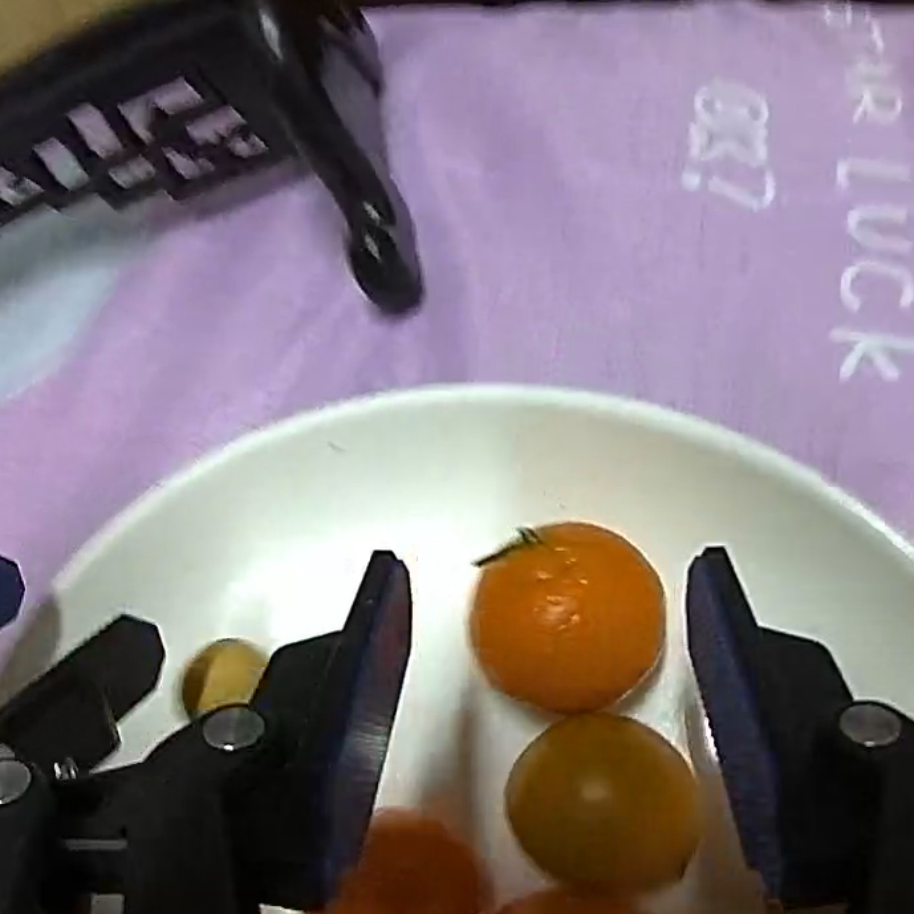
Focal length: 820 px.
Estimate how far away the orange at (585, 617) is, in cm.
16.6
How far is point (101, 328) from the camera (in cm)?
27.7
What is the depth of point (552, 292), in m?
0.25
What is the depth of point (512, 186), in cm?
27.8
